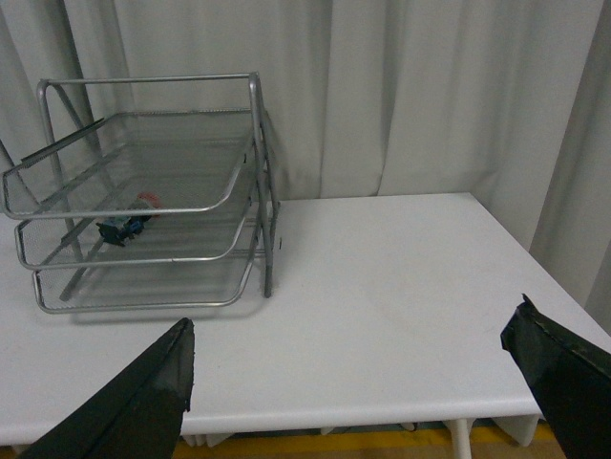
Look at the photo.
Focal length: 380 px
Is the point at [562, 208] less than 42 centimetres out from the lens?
No.
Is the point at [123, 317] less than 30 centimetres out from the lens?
No.
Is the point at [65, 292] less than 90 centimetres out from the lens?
Yes.
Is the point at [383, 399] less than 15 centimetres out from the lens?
No.
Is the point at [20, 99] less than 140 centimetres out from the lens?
Yes.
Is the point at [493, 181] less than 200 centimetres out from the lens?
Yes.
